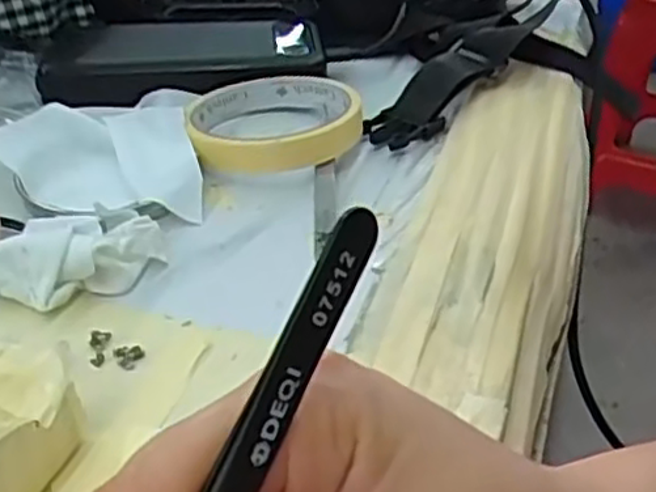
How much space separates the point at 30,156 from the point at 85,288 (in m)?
0.117

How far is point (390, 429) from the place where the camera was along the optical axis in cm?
15.2

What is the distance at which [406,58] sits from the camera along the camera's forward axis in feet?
1.700

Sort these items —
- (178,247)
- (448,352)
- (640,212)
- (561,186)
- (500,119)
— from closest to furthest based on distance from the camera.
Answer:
1. (448,352)
2. (178,247)
3. (561,186)
4. (500,119)
5. (640,212)

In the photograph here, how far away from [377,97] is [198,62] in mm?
120

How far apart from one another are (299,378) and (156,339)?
0.161m

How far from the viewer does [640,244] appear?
5.608ft

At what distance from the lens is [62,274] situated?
1.009 ft

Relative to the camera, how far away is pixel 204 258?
13.42 inches

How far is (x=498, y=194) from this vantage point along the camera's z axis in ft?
1.199

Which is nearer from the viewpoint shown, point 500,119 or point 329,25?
point 500,119

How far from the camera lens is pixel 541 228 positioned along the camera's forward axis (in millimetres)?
356

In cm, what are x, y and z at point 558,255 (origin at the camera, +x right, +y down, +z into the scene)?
(9.6, 0.4, 34.7)

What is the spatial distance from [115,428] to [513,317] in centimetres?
14.7

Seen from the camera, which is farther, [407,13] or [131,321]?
[407,13]

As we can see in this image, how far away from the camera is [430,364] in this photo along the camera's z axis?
0.932 feet

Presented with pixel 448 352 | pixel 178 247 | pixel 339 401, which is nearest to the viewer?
pixel 339 401

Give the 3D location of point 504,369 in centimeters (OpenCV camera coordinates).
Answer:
(6.0, 4.2, 28.3)

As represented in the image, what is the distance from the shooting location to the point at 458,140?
0.419 meters

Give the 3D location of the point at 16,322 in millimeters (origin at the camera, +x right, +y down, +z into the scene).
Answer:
(-114, 28, 301)

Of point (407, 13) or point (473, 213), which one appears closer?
point (473, 213)

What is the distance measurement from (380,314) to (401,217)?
69 mm

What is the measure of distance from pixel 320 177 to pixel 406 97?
0.281 ft
